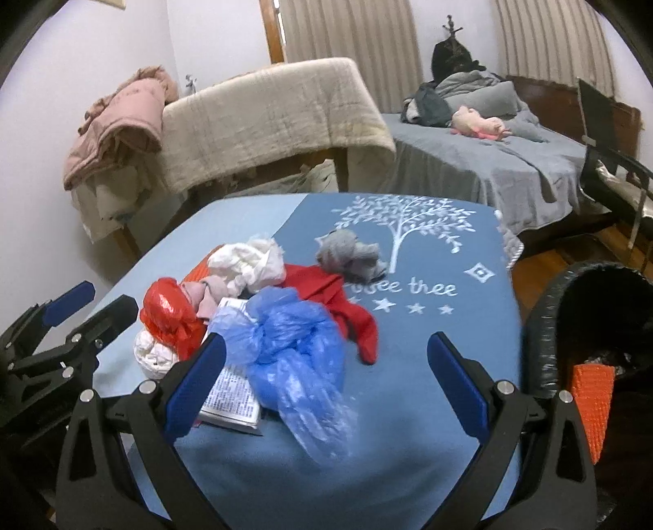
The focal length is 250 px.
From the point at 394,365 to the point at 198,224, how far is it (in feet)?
1.459

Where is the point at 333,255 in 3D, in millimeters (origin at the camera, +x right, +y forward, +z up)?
(5, 230, 10)

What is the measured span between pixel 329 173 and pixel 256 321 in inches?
80.64

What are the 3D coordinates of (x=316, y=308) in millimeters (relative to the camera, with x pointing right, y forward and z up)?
(-7, 156, -26)

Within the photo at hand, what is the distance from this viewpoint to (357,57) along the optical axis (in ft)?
6.145

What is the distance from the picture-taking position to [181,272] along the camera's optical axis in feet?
1.058

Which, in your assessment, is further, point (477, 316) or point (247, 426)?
point (477, 316)

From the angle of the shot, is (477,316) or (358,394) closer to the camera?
(358,394)

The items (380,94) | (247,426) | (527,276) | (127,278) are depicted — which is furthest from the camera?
(380,94)

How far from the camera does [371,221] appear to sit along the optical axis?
343 millimetres

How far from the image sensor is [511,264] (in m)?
0.347

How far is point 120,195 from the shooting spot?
53.0 cm

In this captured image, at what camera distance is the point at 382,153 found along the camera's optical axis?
60.7cm

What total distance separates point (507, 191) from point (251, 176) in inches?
90.53

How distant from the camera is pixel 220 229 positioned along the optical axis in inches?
16.02

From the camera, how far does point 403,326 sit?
199mm

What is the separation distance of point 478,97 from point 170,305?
174.7cm
